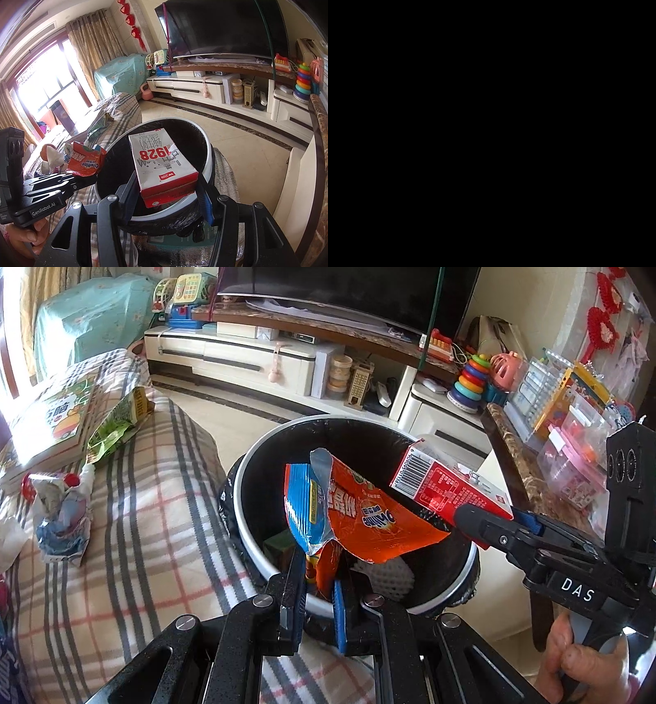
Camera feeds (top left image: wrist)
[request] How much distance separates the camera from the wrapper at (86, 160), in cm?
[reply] 13.9
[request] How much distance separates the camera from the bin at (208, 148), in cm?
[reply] 16.0
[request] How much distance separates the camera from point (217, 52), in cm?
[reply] 84.2
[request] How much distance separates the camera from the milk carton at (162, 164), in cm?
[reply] 10.8
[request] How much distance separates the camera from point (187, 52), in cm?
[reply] 108.5
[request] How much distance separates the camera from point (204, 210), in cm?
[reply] 7.7
